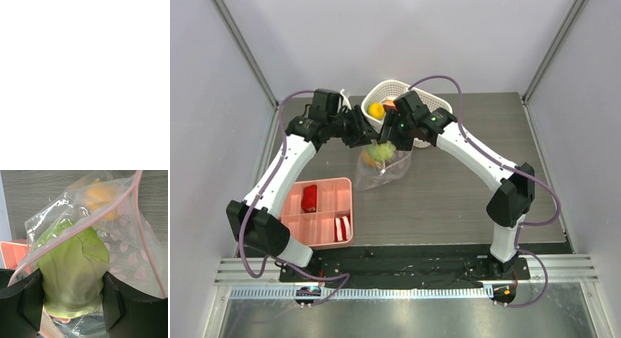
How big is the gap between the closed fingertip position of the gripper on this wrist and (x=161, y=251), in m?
0.228

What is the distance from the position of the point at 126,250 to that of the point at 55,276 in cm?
25.5

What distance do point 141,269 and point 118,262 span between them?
2.15 inches

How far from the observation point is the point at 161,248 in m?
0.293

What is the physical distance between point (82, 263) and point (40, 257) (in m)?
0.038

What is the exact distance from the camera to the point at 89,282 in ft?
0.367

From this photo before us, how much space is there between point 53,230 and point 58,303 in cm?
6.6

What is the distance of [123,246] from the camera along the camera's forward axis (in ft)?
1.089

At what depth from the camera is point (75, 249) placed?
113 millimetres

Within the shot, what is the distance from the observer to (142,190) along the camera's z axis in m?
0.279

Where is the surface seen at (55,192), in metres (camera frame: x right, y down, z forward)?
(-0.083, -0.178, 0.389)

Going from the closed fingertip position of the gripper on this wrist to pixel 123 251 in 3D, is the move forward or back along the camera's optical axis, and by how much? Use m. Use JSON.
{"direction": "forward", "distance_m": 0.187}

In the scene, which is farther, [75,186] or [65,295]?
[75,186]

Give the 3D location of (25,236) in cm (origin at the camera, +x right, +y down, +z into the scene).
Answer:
(-22.9, -7.0, 52.2)

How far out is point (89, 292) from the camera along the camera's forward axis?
4.49 inches

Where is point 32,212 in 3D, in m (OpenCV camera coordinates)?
(-0.177, -0.144, 0.461)

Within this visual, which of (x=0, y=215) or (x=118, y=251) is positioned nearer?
(x=118, y=251)

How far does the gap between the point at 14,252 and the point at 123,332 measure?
0.534 metres

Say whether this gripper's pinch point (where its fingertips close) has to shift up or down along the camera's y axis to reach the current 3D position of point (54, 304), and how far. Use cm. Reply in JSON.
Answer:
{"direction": "down", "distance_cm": 2.5}

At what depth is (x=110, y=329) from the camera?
0.324 feet

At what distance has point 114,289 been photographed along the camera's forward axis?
0.289 feet

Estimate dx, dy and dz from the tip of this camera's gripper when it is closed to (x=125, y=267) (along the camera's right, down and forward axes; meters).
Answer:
(0.114, 0.017, 0.198)

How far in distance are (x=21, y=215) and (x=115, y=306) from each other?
20.18 inches

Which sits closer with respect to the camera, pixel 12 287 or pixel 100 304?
pixel 12 287

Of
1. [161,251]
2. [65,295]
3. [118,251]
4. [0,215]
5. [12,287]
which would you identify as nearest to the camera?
[12,287]

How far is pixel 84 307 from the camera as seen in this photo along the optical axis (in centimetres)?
11.7

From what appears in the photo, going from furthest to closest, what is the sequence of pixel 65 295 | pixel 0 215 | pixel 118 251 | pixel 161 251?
1. pixel 0 215
2. pixel 118 251
3. pixel 161 251
4. pixel 65 295
